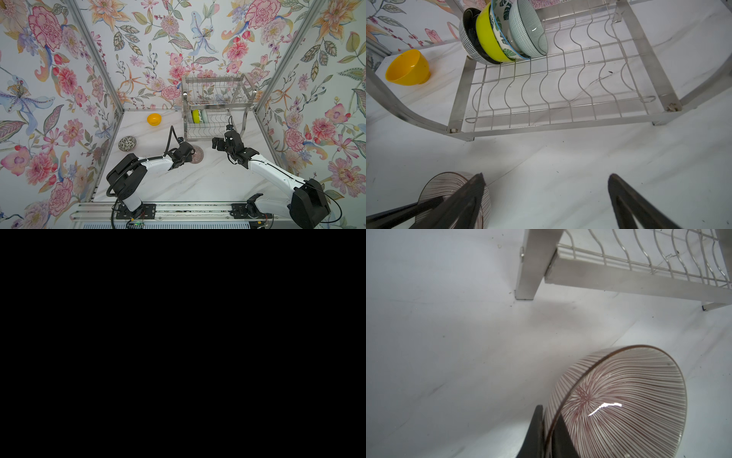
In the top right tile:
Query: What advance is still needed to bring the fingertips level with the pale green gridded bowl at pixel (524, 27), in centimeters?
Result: 19.8 centimeters.
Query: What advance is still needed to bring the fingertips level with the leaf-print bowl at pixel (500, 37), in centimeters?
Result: 20.4 centimeters.
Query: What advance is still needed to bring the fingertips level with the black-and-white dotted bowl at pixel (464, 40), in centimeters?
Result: 21.8 centimeters.
